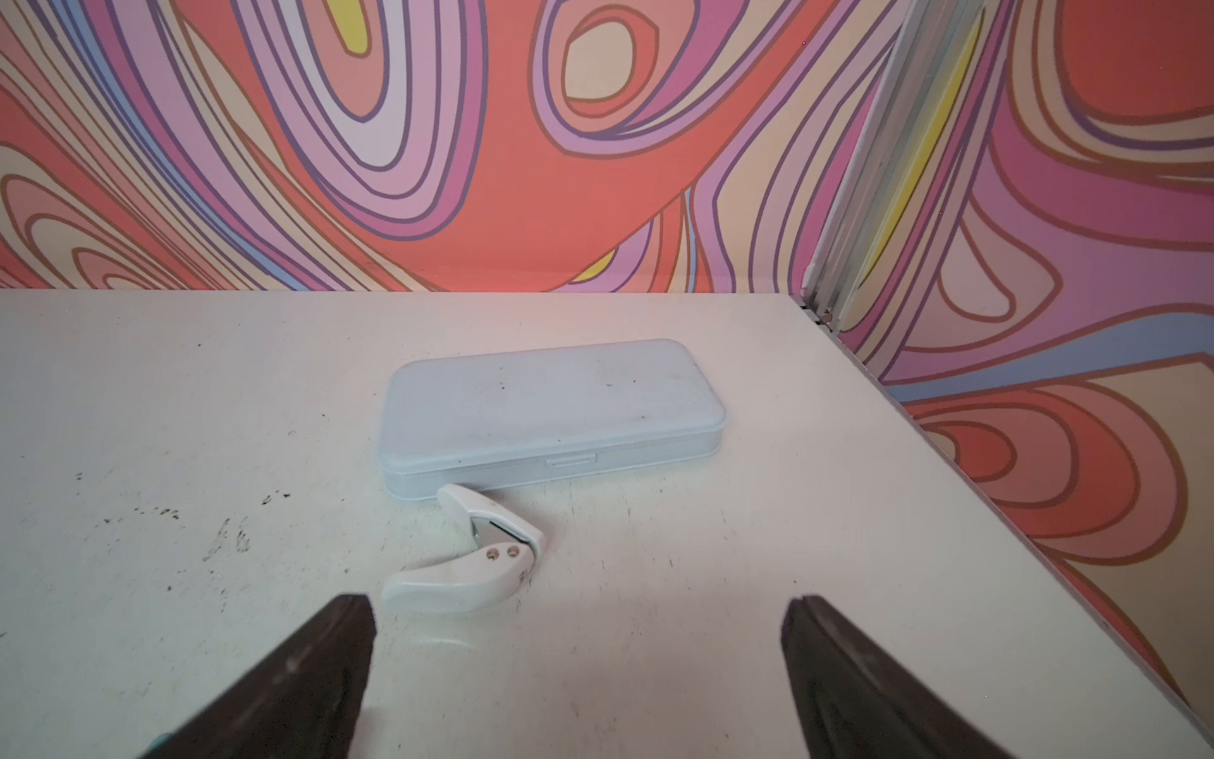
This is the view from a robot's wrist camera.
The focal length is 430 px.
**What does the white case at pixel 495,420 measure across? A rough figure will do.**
85 mm

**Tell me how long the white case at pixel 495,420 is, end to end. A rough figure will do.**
196 mm

